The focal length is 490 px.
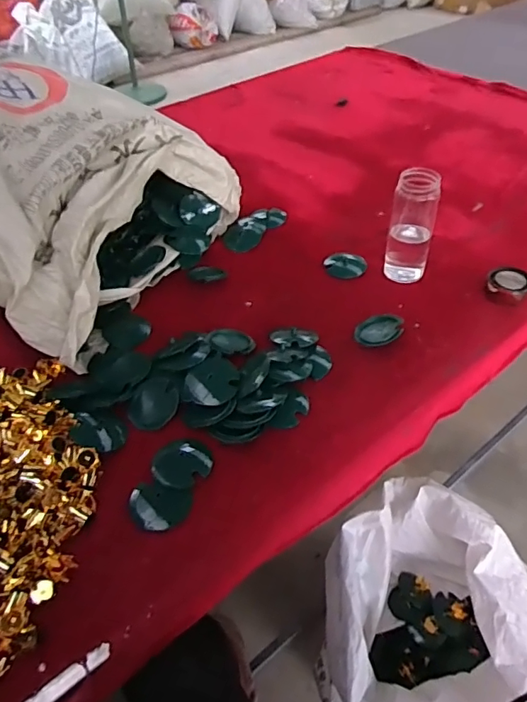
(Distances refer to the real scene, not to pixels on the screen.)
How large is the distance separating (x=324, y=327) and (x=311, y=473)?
273 millimetres

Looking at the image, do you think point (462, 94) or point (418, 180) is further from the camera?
point (462, 94)

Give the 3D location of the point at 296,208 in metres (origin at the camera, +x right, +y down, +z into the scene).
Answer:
(0.071, -0.309, 1.056)

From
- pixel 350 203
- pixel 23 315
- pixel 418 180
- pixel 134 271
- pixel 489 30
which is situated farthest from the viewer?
pixel 489 30

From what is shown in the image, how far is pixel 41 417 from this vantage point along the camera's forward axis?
63.9 cm

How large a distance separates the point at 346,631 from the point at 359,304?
53.6 cm

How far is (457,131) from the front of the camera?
4.113ft

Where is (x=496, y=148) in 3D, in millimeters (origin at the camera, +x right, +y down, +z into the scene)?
(560, -488, 1175)

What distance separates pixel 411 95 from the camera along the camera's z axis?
4.720ft

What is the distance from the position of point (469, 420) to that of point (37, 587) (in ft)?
4.324

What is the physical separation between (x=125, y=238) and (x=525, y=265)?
28.06 inches

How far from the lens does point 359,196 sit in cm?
104.7

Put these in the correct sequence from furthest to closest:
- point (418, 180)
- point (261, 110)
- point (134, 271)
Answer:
point (261, 110), point (134, 271), point (418, 180)

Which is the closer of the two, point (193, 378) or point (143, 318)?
point (193, 378)

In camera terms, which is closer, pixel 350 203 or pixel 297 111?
pixel 350 203

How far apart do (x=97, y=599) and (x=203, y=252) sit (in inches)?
25.22

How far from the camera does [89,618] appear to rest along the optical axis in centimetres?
50.3

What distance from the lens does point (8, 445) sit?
0.595 metres

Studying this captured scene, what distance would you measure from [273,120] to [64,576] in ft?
4.026

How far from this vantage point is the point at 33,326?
703 mm

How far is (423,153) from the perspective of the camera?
1207 millimetres

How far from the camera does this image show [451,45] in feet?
5.842

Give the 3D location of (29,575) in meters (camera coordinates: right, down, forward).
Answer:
(-0.252, 0.242, 0.526)
